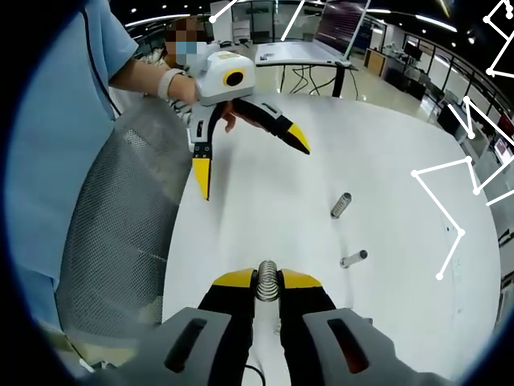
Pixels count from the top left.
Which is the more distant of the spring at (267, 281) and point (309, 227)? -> Point (309, 227) is farther.
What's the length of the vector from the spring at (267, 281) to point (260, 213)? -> Around 16.1 cm.
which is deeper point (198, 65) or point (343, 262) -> Farther: point (343, 262)
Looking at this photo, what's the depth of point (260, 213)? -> Roughly 26.2 cm from the viewpoint.
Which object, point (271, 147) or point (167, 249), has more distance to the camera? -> My answer is point (271, 147).
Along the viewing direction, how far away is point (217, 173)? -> Around 30.9 cm.
